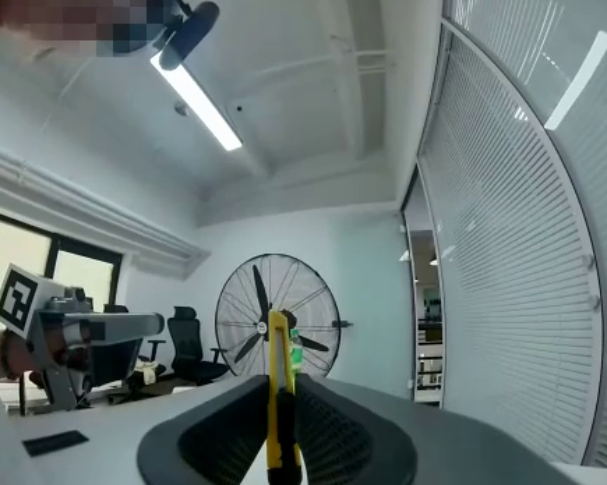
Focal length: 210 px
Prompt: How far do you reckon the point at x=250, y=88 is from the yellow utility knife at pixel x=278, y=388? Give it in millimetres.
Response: approximately 2820 mm

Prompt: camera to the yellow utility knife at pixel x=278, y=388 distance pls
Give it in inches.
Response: approximately 3.7 in

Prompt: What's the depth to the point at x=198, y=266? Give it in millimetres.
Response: approximately 3088 mm

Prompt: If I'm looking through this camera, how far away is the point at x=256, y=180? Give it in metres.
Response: approximately 3.430 m

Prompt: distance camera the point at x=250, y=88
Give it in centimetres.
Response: approximately 213.9 cm

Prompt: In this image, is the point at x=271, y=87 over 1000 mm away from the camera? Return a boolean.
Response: true

